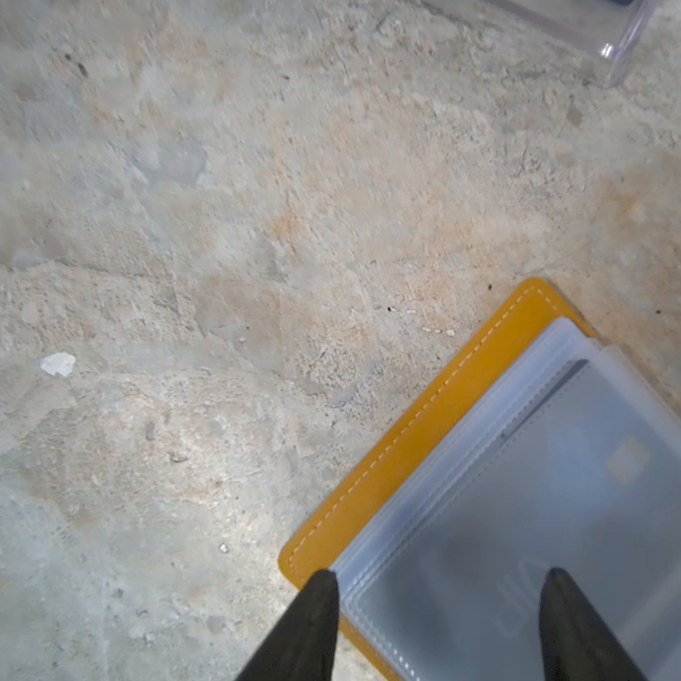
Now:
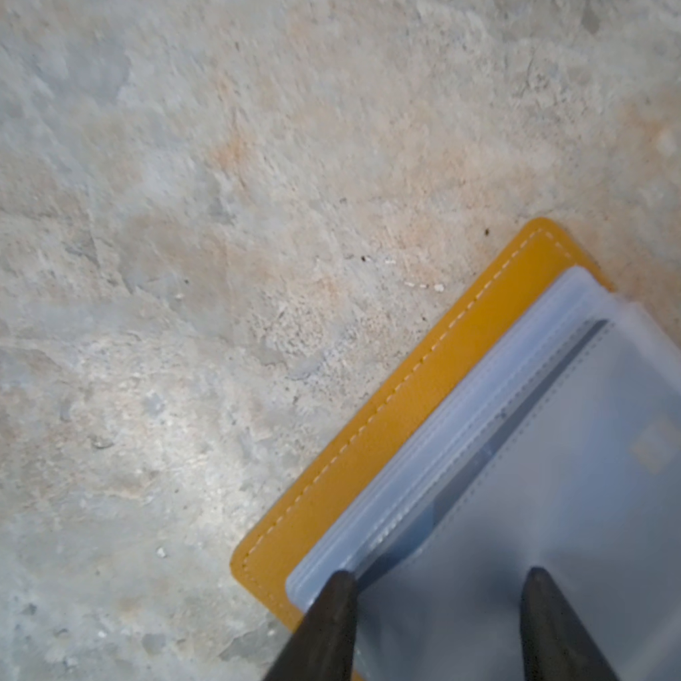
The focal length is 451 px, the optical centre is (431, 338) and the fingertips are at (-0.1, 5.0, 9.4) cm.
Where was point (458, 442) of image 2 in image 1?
[466, 459]
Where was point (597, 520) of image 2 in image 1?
[580, 526]
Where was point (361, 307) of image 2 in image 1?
[387, 348]
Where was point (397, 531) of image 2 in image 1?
[416, 533]
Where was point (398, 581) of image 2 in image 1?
[416, 576]
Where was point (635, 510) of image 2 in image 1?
[612, 518]
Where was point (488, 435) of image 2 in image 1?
[491, 453]
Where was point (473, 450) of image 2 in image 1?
[478, 465]
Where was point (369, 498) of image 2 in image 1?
[393, 506]
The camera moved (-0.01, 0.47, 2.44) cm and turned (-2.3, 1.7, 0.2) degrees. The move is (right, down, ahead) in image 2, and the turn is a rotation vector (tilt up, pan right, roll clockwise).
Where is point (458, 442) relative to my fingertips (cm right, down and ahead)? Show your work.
In image 1: (466, 459)
Lens distortion: small
With the camera's turn undone = (466, 459) rotated by (2.3, -1.7, -0.2) degrees = (453, 439)
Shift in x = 453 - 458 = -5 px, too small to triangulate
Estimated depth ≈ 10.0 cm
Right of the camera = (x - centre x) × depth / focal length = (458 - 431) × 10.0 / 451 = 0.6 cm
Down from the camera = (y - centre y) × depth / focal length = (442 - 338) × 10.0 / 451 = 2.3 cm
Offset = (right, down, depth) - fingertips = (0.6, 2.3, 10.0) - (-0.1, 5.0, 9.4) = (0.7, -2.7, 0.6) cm
Is that point where the fingertips would close? no
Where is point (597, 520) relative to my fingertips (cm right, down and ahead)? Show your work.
In image 1: (580, 526)
Lens distortion: small
With the camera's turn undone = (580, 526) rotated by (2.3, -1.7, -0.2) degrees = (564, 503)
Shift in x = 564 - 597 = -33 px
Pixels from centre = 564 - 431 = 133 px
Depth = (focal length × move right - pixels from centre × move ahead) / shift = (451 × (-0.01) - 133 × 2.44) / (-33) = (-4.51 - 324.52) / (-33) = -329.03 / (-33) = 10.0 cm
Right of the camera ≈ 3.7 cm
Down from the camera ≈ 3.8 cm
Offset = (right, down, depth) - fingertips = (3.7, 3.8, 10.0) - (-0.1, 5.0, 9.4) = (3.8, -1.2, 0.6) cm
Is that point where the fingertips would close? maybe
